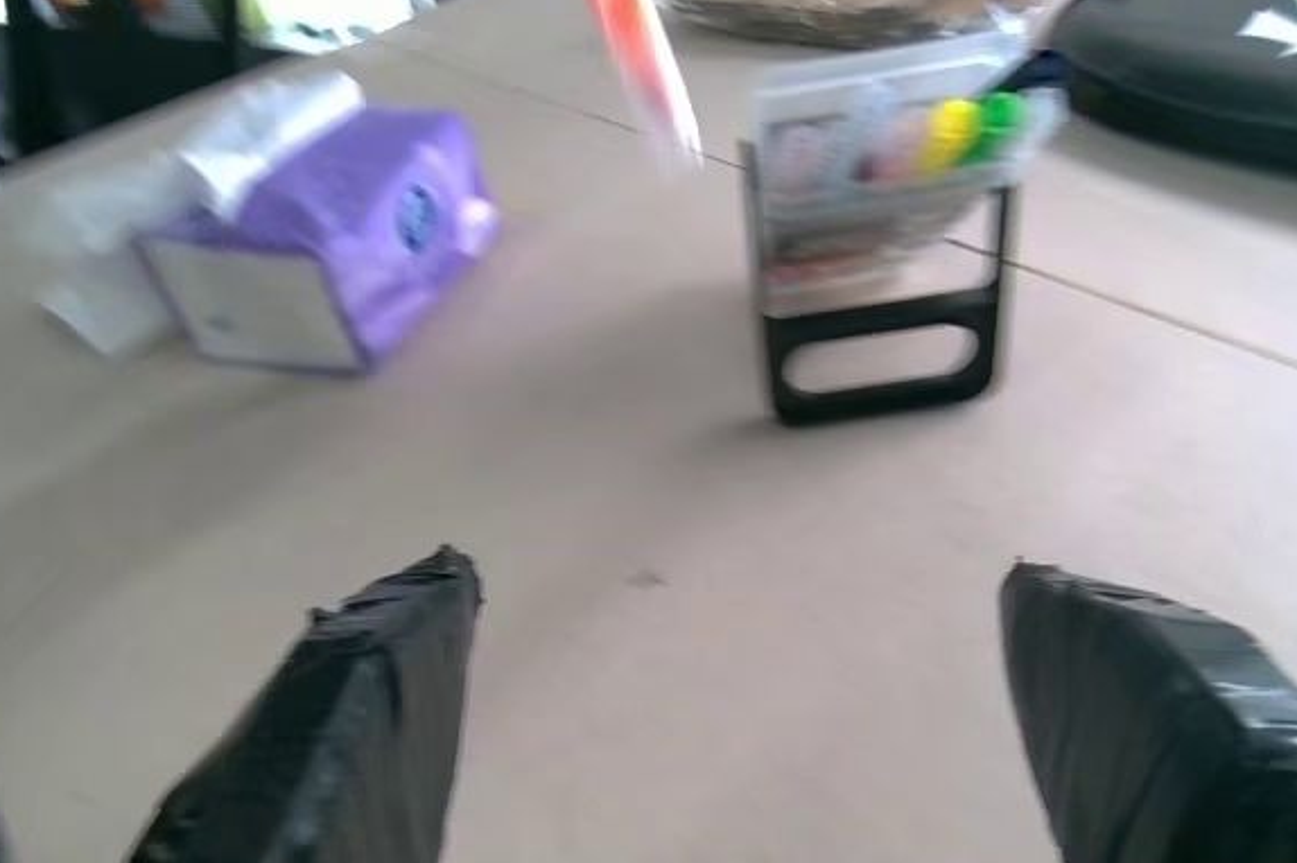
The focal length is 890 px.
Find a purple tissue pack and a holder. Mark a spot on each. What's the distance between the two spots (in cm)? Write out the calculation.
Purple tissue pack: at (335, 254), depth ~ 31.5 cm
Holder: at (975, 310), depth ~ 26.3 cm
Offset across the image ~ 21.1 cm
Depth offset = 31.5 - 26.3 = 5.2 cm
Straight-line distance = sqrt(offset across the image**2 + depth offset**2) = sqrt(21.1**2 + 5.2**2) = 21.7 cm
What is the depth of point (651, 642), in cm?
23.8
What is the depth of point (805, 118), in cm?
23.2
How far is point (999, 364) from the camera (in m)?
0.271
